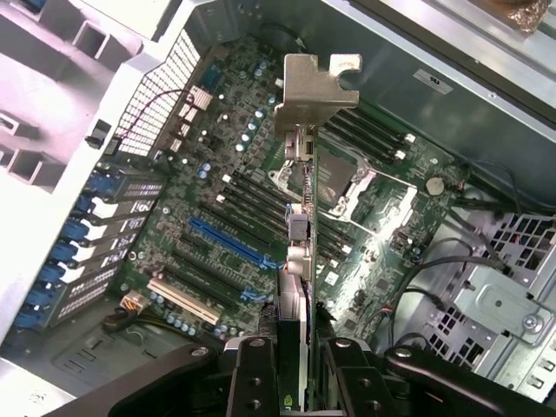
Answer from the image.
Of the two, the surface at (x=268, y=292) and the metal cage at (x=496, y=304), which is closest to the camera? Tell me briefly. the metal cage at (x=496, y=304)
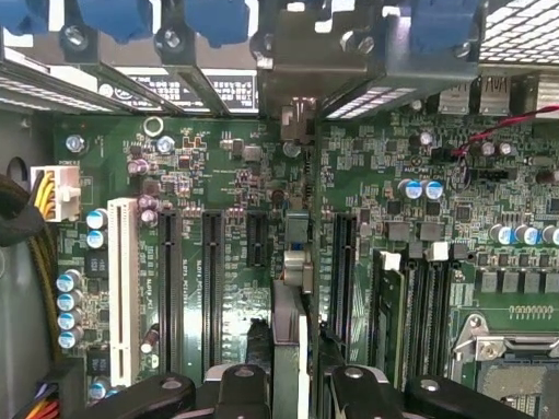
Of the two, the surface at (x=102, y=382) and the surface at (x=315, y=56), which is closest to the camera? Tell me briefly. the surface at (x=315, y=56)
